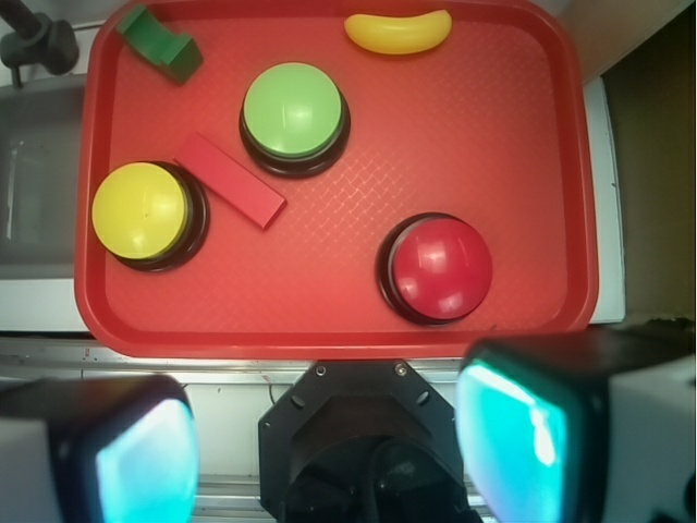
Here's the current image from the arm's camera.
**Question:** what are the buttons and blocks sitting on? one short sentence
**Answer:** They're on a red tray with a textured surface.

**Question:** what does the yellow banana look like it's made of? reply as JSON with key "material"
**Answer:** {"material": "plastic"}

**Question:** Give me the range from the camera to the tray at <501, 131>. Measure in inches.
**Answer:** 11.5

**Question:** Is the point at <523, 159> less than 25 in away from where the picture was taken?
**Answer:** yep

**Question:** Distance of the point at <90, 229> from the lens? Measure in inches.
**Answer:** 10.7

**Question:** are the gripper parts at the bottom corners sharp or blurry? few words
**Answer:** blurry, out of focus

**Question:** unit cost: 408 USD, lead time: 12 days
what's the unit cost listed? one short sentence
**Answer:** The unit cost is 408 USD.

